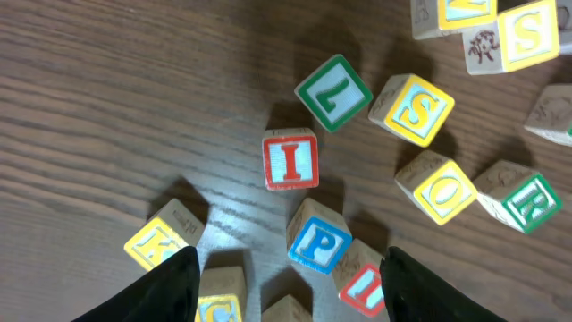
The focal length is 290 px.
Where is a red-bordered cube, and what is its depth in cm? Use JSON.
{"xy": [290, 143], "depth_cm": 15.7}
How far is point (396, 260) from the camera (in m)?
0.081
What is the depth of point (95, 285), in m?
0.207
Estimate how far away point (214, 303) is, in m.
0.179
